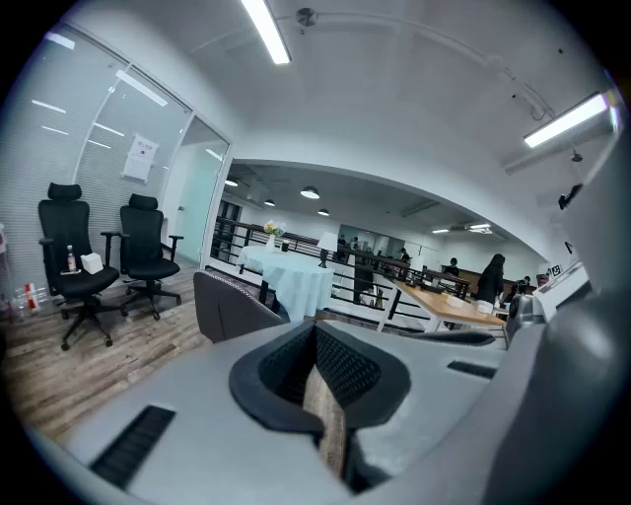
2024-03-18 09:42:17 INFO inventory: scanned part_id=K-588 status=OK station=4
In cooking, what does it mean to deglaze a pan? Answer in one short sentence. It means adding liquid to a hot pan to loosen the browned bits stuck to the bottom.
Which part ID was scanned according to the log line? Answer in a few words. Part ID K-588
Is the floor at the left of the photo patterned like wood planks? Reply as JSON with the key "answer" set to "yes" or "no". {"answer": "yes"}
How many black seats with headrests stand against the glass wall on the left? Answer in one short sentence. There are two of them.
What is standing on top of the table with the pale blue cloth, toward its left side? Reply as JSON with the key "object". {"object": "vase of flowers"}
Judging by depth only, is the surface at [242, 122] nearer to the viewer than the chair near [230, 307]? no
